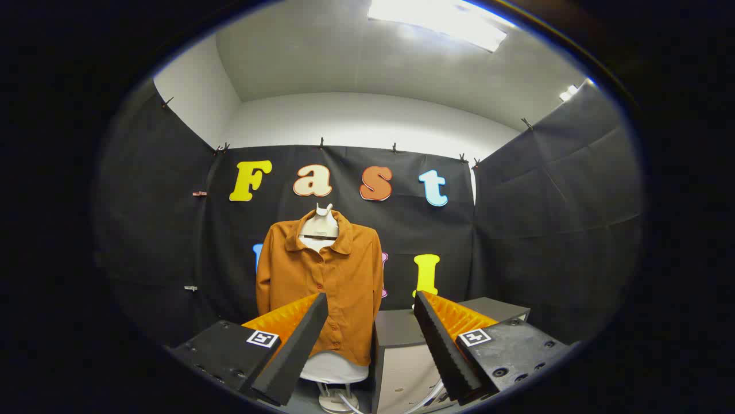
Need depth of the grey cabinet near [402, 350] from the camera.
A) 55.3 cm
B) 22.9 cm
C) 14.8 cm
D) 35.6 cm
D
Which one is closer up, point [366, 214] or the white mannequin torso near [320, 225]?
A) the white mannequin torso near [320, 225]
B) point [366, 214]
A
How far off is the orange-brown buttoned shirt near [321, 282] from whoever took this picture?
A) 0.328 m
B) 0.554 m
B
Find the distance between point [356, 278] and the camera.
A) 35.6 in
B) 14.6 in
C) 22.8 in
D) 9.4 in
C
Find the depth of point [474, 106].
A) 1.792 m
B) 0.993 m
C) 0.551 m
A
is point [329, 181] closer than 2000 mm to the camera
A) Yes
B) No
A
